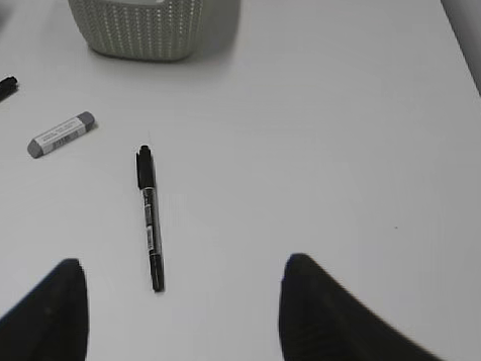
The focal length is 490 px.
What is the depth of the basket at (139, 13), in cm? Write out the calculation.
Actual size ≈ 13.4 cm
Edge pixels: (72, 15), (207, 15)
Size in pixels = 207 − 72 = 135 px
Depth = focal length × actual size / size in pixels = 490 × 13.4 / 135 = 48.6 cm
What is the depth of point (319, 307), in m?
0.093
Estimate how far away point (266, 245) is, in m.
0.392
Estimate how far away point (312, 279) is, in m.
0.103
